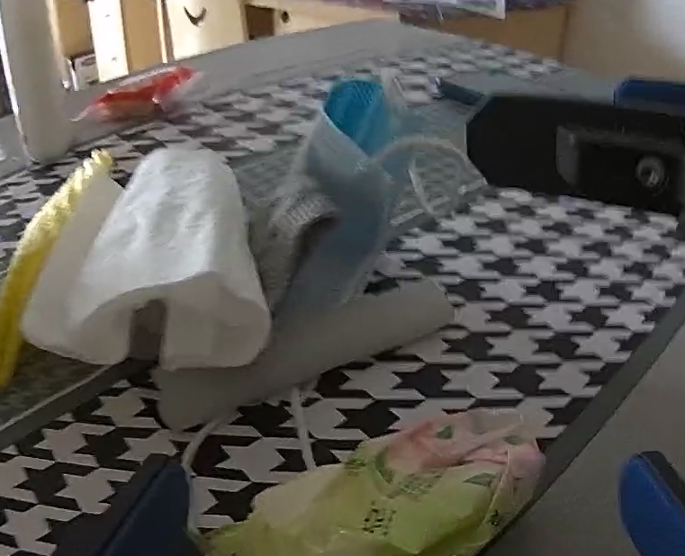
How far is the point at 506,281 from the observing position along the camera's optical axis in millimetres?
208

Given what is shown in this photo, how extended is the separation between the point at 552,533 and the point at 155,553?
95 mm

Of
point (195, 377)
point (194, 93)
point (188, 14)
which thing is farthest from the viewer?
point (188, 14)

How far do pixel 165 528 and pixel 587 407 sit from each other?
0.415 ft

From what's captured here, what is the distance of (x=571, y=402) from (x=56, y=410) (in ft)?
0.535

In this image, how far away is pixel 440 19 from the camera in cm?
71.6

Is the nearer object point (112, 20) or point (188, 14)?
point (188, 14)

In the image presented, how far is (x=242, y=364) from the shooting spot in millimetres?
159

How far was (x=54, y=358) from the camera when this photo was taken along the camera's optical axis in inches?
6.97

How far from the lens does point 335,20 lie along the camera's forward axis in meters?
0.821

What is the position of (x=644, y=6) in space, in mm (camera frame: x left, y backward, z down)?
(-609, -927, -577)

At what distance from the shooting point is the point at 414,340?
181 millimetres

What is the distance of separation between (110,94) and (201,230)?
264mm

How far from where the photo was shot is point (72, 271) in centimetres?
15.8

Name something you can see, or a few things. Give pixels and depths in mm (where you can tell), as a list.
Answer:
- white folded plastic bag (165, 259): 144 mm
- yellow ribbed sponge (38, 259): 169 mm
- blue face mask (349, 186)

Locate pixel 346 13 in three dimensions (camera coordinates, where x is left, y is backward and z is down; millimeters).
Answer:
(3, -786, -408)

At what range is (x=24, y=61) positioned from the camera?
0.946 feet

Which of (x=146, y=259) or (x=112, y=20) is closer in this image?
(x=146, y=259)
